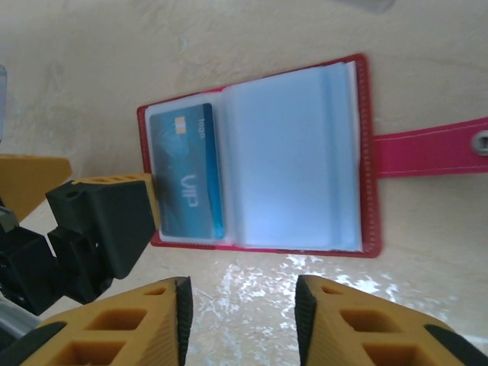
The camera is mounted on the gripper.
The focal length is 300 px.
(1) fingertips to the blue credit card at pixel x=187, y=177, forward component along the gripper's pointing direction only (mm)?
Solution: 111 mm
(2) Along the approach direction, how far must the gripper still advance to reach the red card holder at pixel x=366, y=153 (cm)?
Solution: 7.6 cm
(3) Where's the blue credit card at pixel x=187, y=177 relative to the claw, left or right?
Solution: left
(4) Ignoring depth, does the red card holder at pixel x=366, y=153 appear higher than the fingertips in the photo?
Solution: yes
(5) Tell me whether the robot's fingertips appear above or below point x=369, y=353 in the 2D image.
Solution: above
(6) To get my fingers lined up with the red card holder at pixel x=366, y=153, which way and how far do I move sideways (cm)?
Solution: right 6.2 cm
